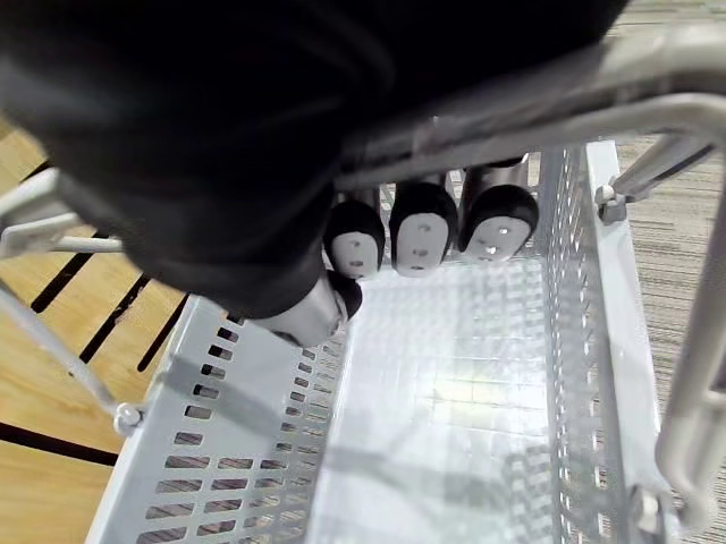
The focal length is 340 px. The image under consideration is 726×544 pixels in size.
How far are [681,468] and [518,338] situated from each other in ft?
0.808

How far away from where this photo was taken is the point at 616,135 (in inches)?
2.02

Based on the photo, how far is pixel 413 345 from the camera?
1.132 feet

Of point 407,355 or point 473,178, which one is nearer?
point 473,178

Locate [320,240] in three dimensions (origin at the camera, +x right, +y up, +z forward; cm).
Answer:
(-0.7, 0.9, 7.3)

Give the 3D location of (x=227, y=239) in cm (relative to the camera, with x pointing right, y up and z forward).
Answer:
(-2.2, 0.8, 5.8)

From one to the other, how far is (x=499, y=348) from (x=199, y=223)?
311mm

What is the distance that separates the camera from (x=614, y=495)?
0.112 m

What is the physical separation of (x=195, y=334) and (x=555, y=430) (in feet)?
0.927

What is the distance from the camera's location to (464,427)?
0.982 ft

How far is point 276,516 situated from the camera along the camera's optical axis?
0.918 ft

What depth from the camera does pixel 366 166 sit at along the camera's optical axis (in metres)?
0.062

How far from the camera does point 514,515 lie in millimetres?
263

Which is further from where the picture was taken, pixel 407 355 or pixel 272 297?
pixel 407 355

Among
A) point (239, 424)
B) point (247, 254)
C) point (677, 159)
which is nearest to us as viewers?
point (247, 254)

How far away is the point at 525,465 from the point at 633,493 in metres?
0.196

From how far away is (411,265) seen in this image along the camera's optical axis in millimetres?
108

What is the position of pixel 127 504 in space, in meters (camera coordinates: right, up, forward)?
(-0.130, -0.126, 0.194)

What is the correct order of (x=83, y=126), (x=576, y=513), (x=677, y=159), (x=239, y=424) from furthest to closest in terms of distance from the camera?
(x=239, y=424) → (x=576, y=513) → (x=677, y=159) → (x=83, y=126)

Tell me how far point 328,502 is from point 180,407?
0.171 m

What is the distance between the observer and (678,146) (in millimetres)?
91

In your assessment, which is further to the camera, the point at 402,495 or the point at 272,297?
the point at 402,495

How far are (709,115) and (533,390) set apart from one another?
0.950 ft
